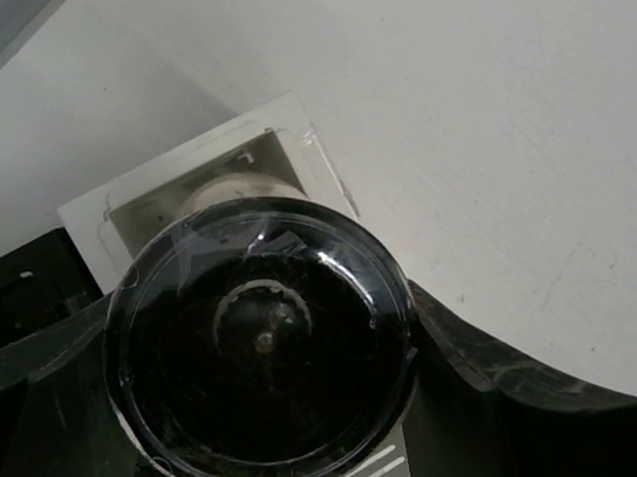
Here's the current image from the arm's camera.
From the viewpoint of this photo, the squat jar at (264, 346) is 4.3 in away.
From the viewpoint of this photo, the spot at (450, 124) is 14.7 in away.
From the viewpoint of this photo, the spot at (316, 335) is 4.4 in away.
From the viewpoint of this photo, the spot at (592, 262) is 15.9 in away.
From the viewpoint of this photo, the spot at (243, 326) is 4.3 in away.
